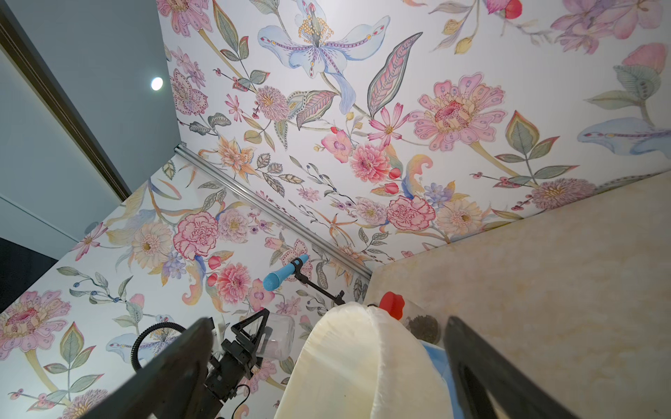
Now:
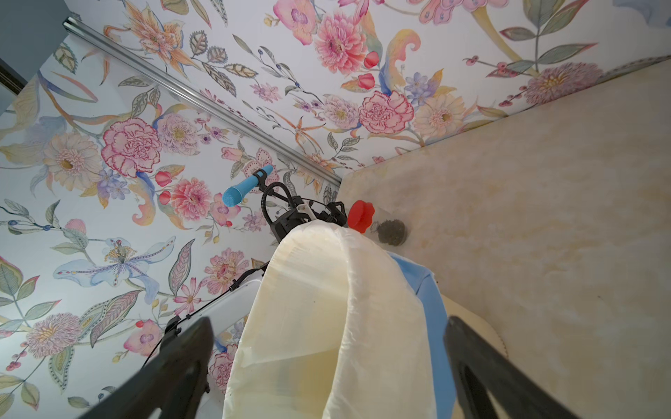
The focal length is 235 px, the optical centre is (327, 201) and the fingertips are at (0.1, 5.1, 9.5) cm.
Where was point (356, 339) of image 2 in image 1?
[386, 401]
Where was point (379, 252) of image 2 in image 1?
[405, 331]
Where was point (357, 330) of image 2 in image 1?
[386, 393]
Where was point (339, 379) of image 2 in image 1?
out of view
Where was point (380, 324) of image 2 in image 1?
[407, 395]
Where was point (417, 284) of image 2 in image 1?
[441, 367]
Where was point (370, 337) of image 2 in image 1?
[398, 403]
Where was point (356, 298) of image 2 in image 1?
[385, 365]
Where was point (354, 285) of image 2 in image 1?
[383, 354]
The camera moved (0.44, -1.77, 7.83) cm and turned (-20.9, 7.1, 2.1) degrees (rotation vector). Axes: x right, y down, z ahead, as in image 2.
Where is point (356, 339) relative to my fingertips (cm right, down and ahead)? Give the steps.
Match in image 1: (386, 401)
Lens distortion: small
Corrected for the turn = (386, 401) rotated by (20.9, -7.1, -2.1) degrees = (352, 281)
Shift in y = 281 - 339 = -58 px
Pixels from centre = 281 - 201 = 80 px
Depth = (focal length × move down - pixels from centre × move ahead) / shift = (235 × (-1.77) - 80 × 7.83) / (-58) = (-415.95 - 626.4) / (-58) = -1042.35 / (-58) = 18.0 cm
Right of the camera ≈ 2.2 cm
Down from the camera ≈ 9.9 cm
From the fingertips = (right, down, depth) - fingertips = (2.2, 9.9, 18.0) - (0.1, 5.1, 9.5) = (2.1, 4.8, 8.5) cm
Between the fingers? no
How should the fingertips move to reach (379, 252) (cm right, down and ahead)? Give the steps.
Match in image 1: (405, 331)
Lens distortion: small, but non-square pixels can throw off triangulation
Depth ≈ 22.8 cm
Right of the camera ≈ 5.0 cm
Down from the camera ≈ 4.7 cm
From the fingertips = (right, down, depth) - fingertips = (5.0, 4.7, 22.8) - (0.1, 5.1, 9.5) = (4.9, -0.4, 13.3) cm
Between the fingers? no
